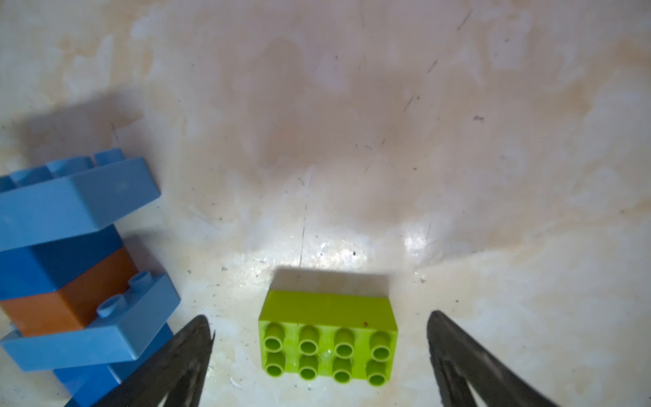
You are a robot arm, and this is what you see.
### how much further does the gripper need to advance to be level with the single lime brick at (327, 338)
Still 5 mm.

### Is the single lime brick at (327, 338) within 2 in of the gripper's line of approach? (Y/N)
Y

